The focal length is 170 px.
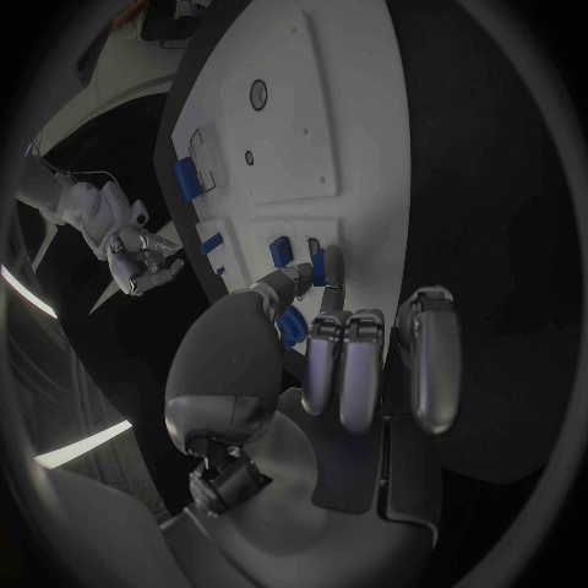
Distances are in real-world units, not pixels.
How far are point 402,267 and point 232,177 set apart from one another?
20.2cm

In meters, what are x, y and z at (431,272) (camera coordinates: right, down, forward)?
(0.101, -0.012, 0.100)

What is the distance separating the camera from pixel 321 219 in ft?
0.421

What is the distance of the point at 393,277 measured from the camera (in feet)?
0.386

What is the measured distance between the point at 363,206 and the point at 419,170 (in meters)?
0.044

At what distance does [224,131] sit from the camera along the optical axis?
0.484ft

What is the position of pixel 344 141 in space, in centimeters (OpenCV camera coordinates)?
(3.2, -8.1, 9.1)

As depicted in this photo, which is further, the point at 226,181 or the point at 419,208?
the point at 226,181

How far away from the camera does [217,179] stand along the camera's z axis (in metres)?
0.178

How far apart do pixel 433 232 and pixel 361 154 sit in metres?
0.063

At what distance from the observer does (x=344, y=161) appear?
0.099 meters

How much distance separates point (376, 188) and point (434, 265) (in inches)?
2.42

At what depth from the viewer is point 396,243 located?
10.4 centimetres

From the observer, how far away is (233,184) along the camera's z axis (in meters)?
0.187

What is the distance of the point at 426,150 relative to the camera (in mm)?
67

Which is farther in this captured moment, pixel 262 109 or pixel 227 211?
pixel 227 211

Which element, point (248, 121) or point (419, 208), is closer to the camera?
point (419, 208)

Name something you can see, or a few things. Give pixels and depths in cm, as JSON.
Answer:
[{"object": "small blue peg", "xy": [319, 265], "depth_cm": 13.3}]
